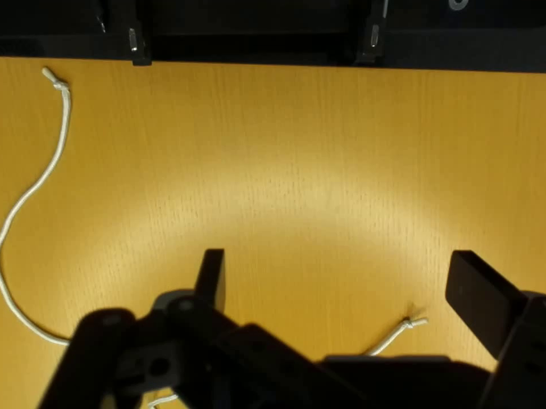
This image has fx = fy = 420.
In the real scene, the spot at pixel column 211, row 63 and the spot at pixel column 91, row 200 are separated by 19.9 cm, point to point.
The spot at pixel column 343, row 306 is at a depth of 50.9 cm.
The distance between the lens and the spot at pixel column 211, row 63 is 42.5 cm.
